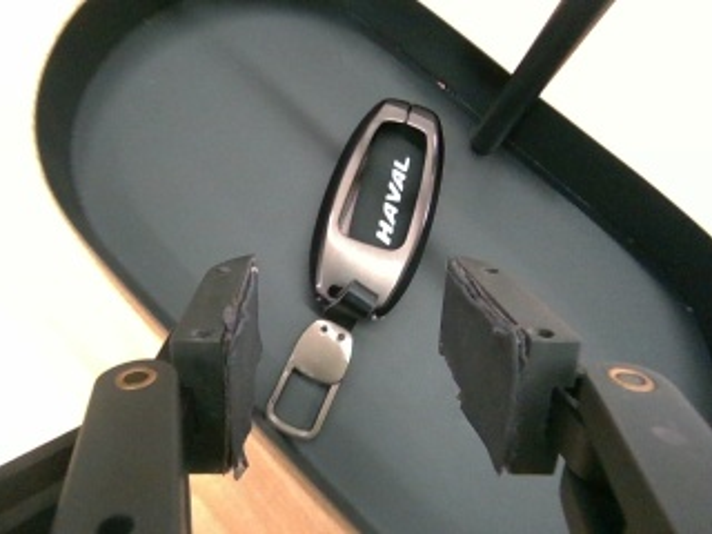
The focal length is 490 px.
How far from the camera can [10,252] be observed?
7.07 inches

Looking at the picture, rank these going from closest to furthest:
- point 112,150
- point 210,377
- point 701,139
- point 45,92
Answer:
point 210,377 → point 45,92 → point 112,150 → point 701,139

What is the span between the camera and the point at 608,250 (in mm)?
203

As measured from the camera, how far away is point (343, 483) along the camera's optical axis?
0.563 feet

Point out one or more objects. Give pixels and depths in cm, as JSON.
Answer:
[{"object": "black oval tray", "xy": [174, 134], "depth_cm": 20.0}, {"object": "dark car key fob", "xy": [379, 212], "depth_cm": 18.5}, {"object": "post", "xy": [535, 72], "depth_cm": 15.7}]

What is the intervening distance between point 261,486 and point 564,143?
169mm

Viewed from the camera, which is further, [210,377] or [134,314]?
[134,314]

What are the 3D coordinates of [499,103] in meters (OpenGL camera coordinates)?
(0.052, 0.060, -0.181)

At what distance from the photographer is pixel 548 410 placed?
0.07 m

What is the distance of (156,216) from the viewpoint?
19.0 cm

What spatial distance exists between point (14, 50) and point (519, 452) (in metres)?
0.25

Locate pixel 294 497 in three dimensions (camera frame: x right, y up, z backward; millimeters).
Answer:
(-22, -81, -169)

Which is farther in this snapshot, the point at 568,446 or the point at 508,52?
the point at 508,52

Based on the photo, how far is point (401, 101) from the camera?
19.8cm

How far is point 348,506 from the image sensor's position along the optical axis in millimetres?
169

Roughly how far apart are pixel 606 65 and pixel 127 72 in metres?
0.22

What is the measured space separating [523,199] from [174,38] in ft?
0.56

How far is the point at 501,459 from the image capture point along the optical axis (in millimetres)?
79
